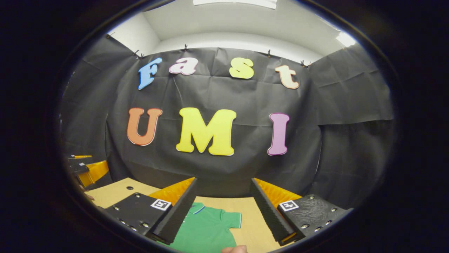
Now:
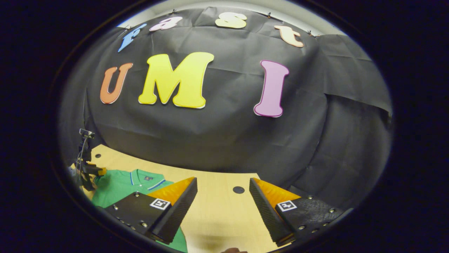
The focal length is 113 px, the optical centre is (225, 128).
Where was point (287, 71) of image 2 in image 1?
[288, 118]
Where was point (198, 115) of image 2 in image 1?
[228, 159]
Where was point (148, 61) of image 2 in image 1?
[180, 112]
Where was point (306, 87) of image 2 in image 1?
[302, 126]
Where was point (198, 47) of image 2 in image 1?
[222, 103]
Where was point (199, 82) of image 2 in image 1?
[228, 137]
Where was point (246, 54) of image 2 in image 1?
[258, 108]
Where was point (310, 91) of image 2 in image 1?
[306, 128]
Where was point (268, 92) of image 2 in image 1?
[276, 138]
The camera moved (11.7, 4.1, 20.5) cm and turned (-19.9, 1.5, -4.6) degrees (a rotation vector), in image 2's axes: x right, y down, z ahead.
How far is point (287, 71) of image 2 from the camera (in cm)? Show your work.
Match in image 1: (288, 118)
Lens distortion: too large to triangulate
Depth ≈ 44.0 cm
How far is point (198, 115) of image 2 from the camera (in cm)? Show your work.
Match in image 1: (228, 159)
Lens distortion: too large to triangulate
Depth ≈ 47.5 cm
